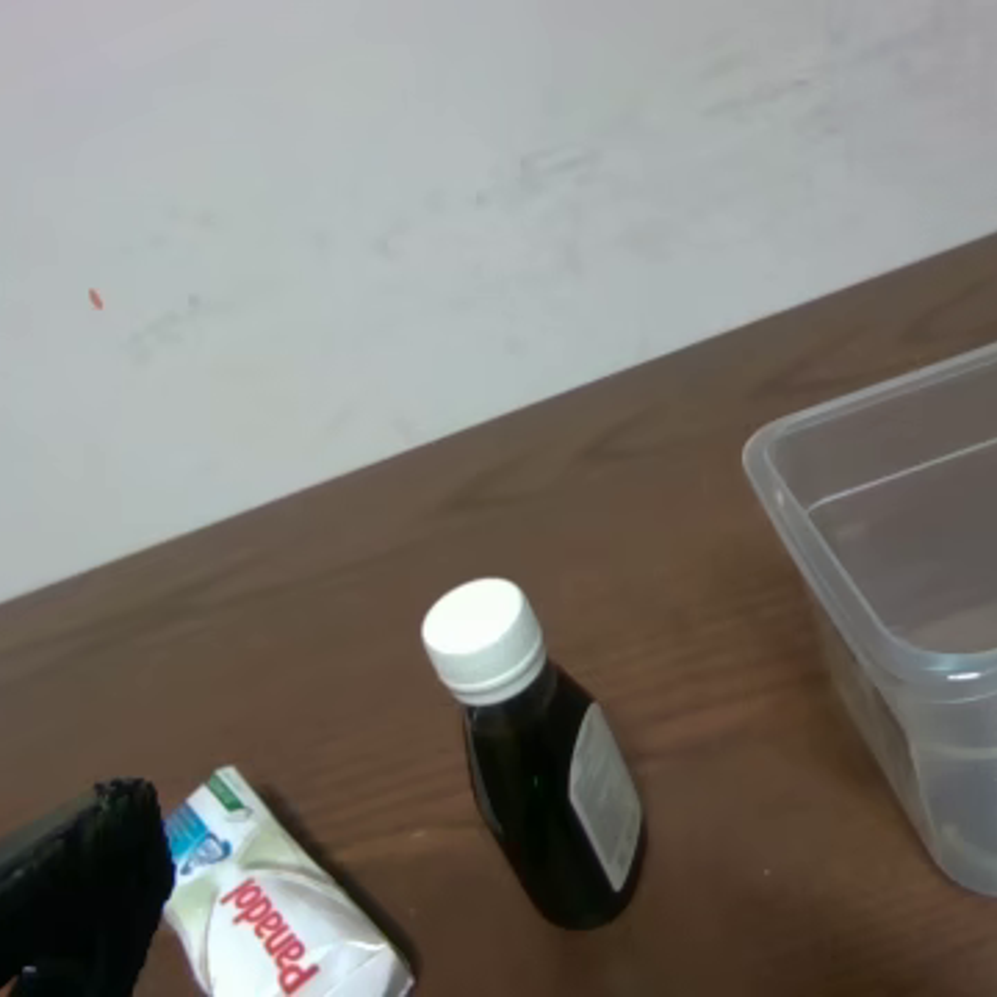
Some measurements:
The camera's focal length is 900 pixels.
<question>Which horizontal and vertical shift centers the end effector on the white packet at column 278, row 937?
A: 89 millimetres left, 168 millimetres up
B: 89 millimetres right, 168 millimetres down
C: 89 millimetres left, 168 millimetres down
D: 89 millimetres right, 168 millimetres up</question>
<answer>C: 89 millimetres left, 168 millimetres down</answer>
<question>Is the white cap at column 483, row 627 located on the left relative to the gripper in this image?
A: Yes
B: No</question>
<answer>A: Yes</answer>
<question>Would a 52 millimetres advance of the TCP along its approach vector fall short of the dark bottle at column 555, row 790?
A: Yes
B: No</question>
<answer>A: Yes</answer>
<question>Is the dark bottle at column 555, row 790 left or right of the gripper, and by how much?</question>
<answer>4 millimetres left</answer>
<question>What advance is still needed to bring the fingertips level with the white cap at column 483, row 627?
A: 128 millimetres
B: 216 millimetres</question>
<answer>A: 128 millimetres</answer>
